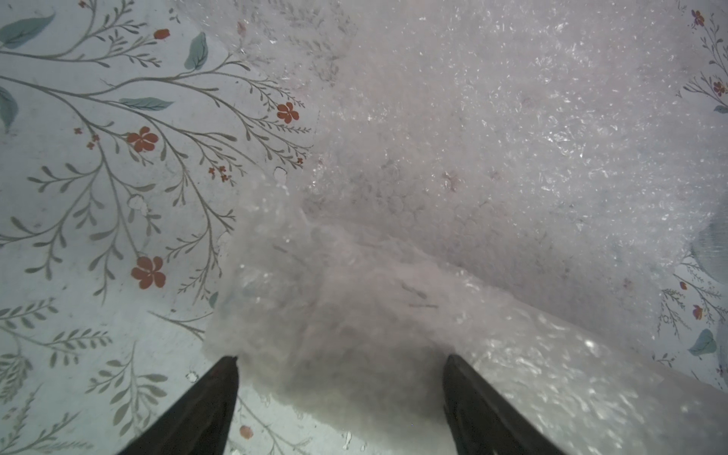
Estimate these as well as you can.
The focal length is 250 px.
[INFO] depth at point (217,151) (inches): 6.5
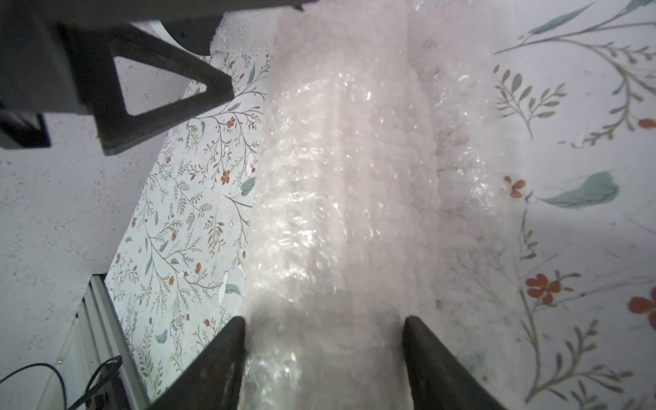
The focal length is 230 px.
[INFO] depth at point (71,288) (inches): 17.3
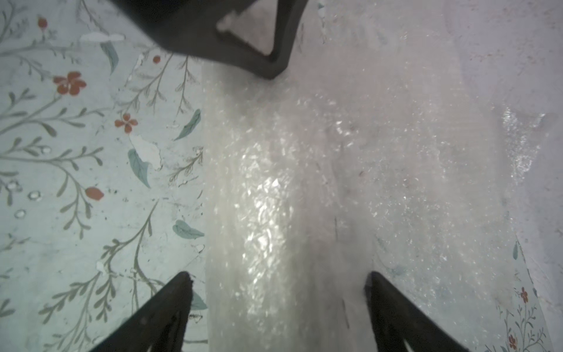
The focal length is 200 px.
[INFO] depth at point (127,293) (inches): 5.3
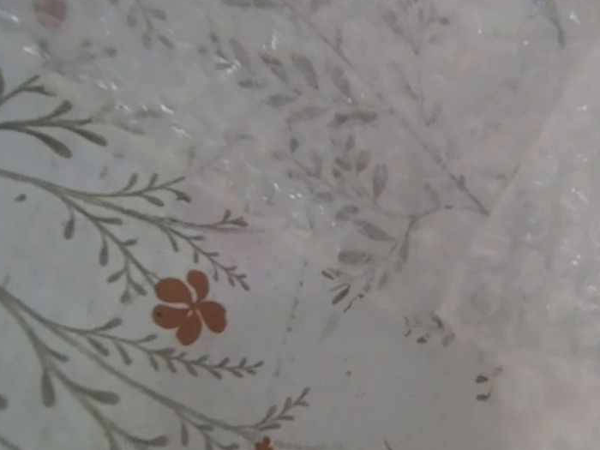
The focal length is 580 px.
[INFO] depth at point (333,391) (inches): 4.7
